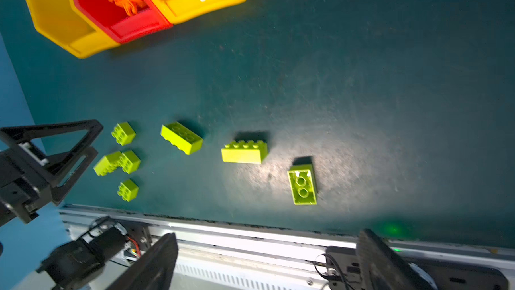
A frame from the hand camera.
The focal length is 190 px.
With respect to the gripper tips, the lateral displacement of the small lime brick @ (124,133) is 26.9 centimetres left.
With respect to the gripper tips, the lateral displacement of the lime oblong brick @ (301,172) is 6.1 centimetres right.
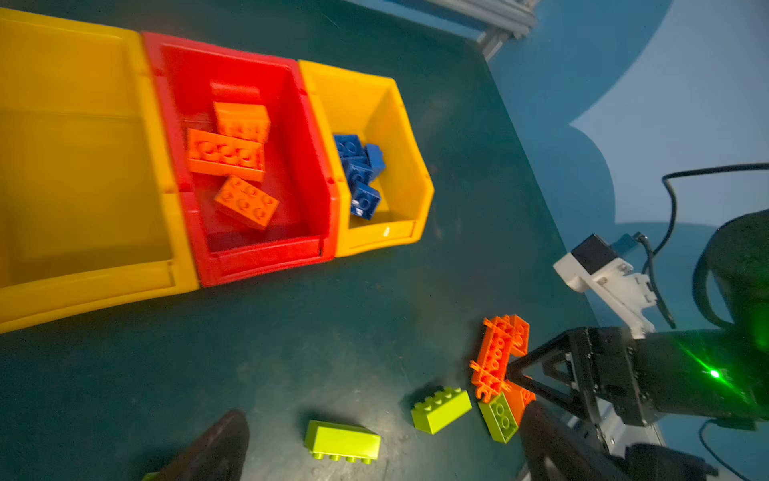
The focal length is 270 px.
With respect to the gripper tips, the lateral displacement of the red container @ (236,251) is 11.3 centimetres left.
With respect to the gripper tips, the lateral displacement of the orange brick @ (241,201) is 12.7 centimetres left.
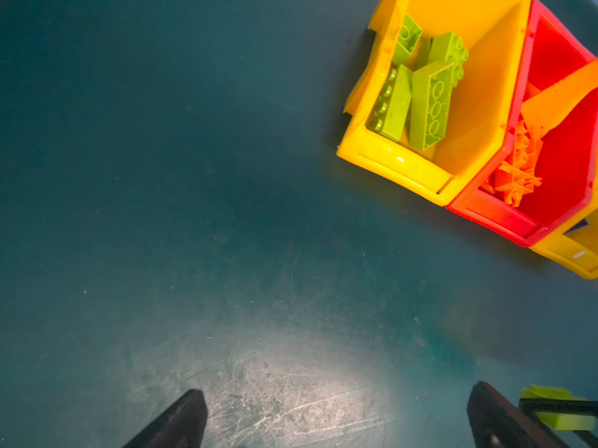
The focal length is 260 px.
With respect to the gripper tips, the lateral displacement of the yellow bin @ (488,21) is 15.1 centimetres right.
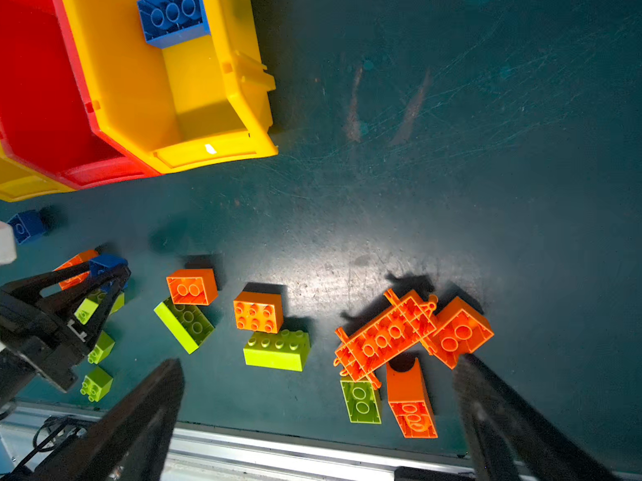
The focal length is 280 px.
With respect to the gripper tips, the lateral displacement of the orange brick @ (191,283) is 12.5 centimetres left.
